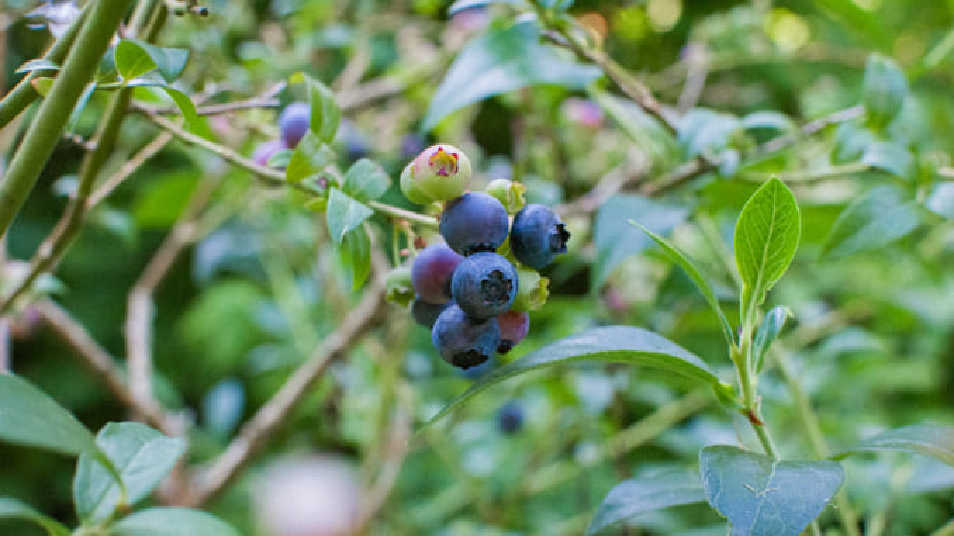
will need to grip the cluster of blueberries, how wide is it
The cluster of blueberries: about 2.9 cm.
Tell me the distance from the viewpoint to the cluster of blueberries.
Close to 17.1 cm.
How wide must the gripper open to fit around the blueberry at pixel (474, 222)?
I'd put it at 1.2 cm.
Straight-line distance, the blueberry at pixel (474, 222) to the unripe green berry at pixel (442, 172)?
About 1.2 cm apart.
